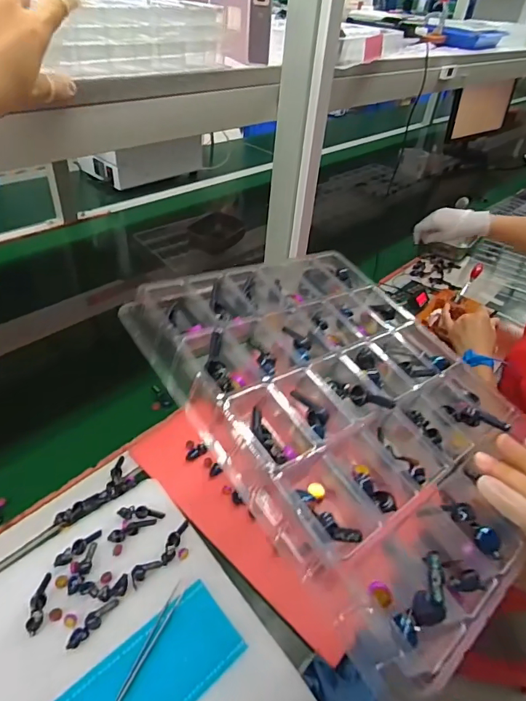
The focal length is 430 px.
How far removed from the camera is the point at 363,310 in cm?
41.7

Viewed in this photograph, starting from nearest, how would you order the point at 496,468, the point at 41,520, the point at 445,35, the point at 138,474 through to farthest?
1. the point at 496,468
2. the point at 41,520
3. the point at 138,474
4. the point at 445,35

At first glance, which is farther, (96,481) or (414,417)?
(96,481)

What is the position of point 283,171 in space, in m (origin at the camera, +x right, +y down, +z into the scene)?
(0.026, -0.225, 0.525)

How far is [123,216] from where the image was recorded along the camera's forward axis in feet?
4.226

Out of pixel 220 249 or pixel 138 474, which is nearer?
pixel 138 474

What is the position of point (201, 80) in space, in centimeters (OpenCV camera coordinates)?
(-6.1, -26.9, 41.3)

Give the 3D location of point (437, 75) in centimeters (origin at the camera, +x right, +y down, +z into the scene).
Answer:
(29.4, -46.7, 69.9)

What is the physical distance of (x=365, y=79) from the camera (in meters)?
0.576

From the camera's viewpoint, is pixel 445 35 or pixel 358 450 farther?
pixel 445 35

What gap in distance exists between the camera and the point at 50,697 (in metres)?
0.419

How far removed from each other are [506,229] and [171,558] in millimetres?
1082

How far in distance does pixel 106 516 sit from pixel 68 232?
876 mm

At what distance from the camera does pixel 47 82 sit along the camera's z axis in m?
0.292

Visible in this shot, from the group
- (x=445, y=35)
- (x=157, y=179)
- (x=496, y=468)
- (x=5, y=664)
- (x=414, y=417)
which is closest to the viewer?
(x=496, y=468)

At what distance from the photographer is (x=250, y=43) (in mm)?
433

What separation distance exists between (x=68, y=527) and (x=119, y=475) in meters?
0.082

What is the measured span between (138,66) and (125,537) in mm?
492

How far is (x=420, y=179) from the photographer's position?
5.042ft

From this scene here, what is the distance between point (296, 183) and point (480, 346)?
439 mm

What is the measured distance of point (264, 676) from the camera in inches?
17.09

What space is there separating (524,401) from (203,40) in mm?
626

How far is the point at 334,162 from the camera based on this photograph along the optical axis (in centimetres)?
140.7
